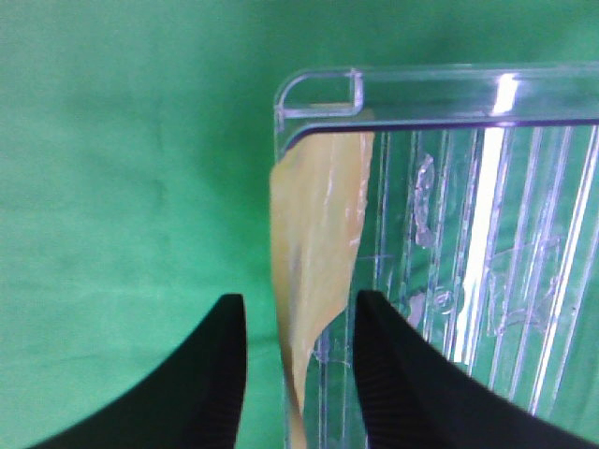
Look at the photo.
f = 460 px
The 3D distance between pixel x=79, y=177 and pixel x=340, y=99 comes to 9.7 cm.
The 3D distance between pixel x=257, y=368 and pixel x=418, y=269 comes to 8.2 cm.
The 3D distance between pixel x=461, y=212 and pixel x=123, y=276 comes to 13.4 cm.
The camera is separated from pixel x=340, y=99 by 16.1 cm.
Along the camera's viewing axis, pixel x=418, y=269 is 18.8 cm out.
